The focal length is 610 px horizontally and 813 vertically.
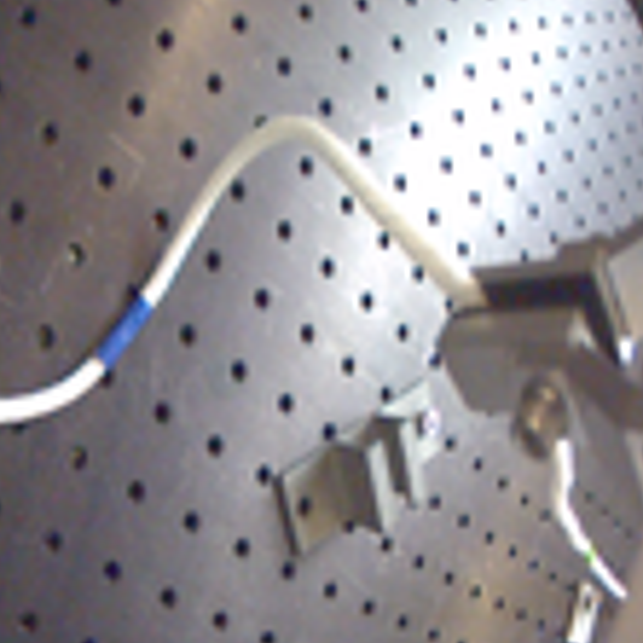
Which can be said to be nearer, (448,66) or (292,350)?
(292,350)

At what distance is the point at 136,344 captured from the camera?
0.22 metres

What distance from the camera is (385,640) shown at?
28.4 cm

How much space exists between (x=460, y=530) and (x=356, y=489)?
8.9 cm

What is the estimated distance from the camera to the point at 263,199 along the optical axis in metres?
0.25

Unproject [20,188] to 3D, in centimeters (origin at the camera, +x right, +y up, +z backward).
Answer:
(-10.5, 3.5, -19.4)

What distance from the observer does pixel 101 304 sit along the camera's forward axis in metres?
0.21

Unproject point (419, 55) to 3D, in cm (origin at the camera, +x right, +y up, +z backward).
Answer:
(5.1, 10.4, -30.3)

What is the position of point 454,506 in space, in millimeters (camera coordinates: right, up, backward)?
(71, -74, -313)

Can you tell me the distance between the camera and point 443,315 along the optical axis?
0.31 metres

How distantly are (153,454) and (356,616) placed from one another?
117mm

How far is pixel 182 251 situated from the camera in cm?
21.7

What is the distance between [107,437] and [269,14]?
149mm

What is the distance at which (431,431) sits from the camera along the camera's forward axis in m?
0.29

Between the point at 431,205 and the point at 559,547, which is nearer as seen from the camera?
the point at 431,205

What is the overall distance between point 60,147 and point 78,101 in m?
0.01

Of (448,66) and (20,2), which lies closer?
(20,2)

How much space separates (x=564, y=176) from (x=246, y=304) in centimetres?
24.2

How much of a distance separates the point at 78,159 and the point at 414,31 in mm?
180

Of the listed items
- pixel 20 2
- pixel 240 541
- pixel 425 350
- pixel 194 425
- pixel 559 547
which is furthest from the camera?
pixel 559 547

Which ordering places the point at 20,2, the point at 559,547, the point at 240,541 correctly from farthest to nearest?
the point at 559,547 > the point at 240,541 > the point at 20,2

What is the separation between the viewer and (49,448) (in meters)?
0.20

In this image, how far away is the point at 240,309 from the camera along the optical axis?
0.24m
